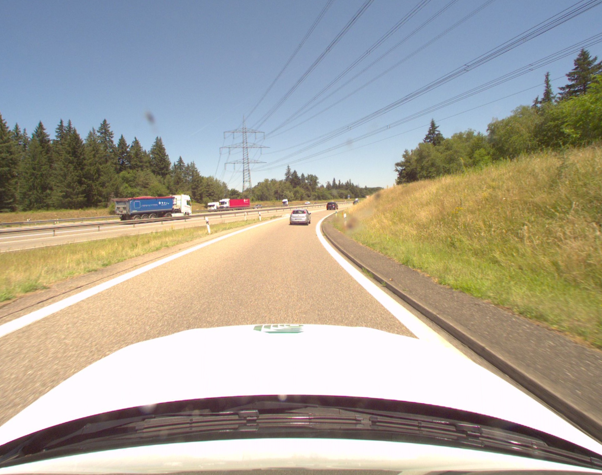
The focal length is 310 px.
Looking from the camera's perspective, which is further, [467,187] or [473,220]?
[467,187]

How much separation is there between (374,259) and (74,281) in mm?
7552

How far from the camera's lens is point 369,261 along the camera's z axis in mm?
8841

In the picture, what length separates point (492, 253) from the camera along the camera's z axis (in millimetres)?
8095

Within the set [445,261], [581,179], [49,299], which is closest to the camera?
[49,299]

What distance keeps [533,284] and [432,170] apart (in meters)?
70.1

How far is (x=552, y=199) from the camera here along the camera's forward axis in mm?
9347

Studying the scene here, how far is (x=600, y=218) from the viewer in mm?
7316

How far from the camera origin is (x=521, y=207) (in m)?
10.1

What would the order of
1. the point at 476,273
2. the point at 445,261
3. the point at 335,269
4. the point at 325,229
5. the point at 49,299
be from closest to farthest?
the point at 49,299
the point at 476,273
the point at 445,261
the point at 335,269
the point at 325,229

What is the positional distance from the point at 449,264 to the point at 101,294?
281 inches

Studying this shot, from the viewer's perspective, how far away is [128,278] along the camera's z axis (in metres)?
6.66

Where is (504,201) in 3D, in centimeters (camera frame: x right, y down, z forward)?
(641, -119, 1038)

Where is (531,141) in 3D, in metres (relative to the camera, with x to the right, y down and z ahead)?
(36.39, -15.37, 51.34)

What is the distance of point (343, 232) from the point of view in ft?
58.1

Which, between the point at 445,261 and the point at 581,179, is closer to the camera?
the point at 445,261

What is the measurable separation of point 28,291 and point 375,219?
54.5ft

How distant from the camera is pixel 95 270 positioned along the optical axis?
24.7 feet

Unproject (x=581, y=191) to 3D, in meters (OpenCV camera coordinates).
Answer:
(7.26, -1.24, 8.66)

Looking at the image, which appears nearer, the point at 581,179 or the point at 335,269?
the point at 335,269

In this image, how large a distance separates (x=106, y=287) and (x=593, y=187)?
11447 mm

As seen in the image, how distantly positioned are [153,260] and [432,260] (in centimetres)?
760

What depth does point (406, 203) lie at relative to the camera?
20873 mm
